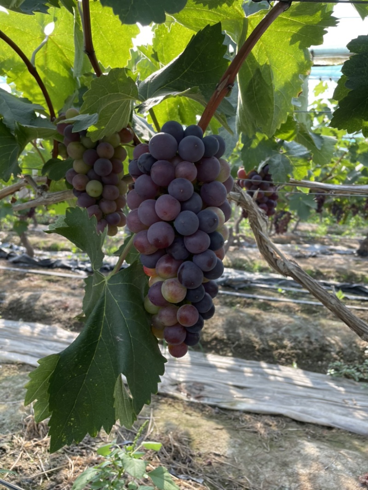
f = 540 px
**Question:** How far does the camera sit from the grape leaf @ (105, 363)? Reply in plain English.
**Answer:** 48.0 cm, roughly.

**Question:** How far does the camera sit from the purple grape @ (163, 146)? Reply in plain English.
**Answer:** 43.5 cm, roughly.

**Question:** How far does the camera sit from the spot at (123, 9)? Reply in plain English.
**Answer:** 35.6 cm, roughly.

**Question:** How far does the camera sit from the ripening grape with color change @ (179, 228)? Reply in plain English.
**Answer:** 43.5 cm, roughly.

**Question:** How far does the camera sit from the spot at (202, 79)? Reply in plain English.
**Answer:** 49.2 cm, roughly.

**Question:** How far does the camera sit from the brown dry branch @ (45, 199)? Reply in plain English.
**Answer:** 69.9 cm, roughly.

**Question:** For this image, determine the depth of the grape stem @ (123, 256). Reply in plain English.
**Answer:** Approximately 50.5 cm.

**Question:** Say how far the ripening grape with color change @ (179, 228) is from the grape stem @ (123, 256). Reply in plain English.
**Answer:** I get 9.0 cm.

